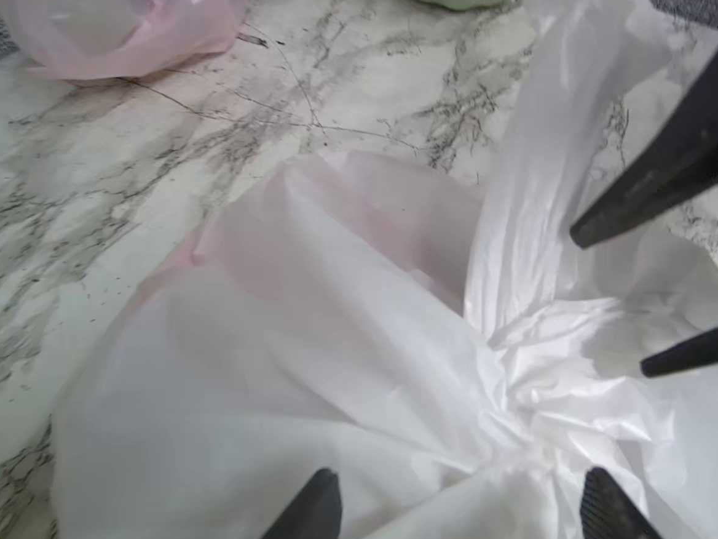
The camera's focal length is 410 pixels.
depth from camera for pixel (160, 67)
(in m)
0.359m
Measure how far pixel (192, 146) and pixel (204, 29) are from each other. (in m)
0.093m
Based on this photo, what's the distance between pixel (160, 67) and pixel (418, 87) in m?
0.201m
Estimate how far from the lens pixel (468, 50) is. (in m)
0.367m
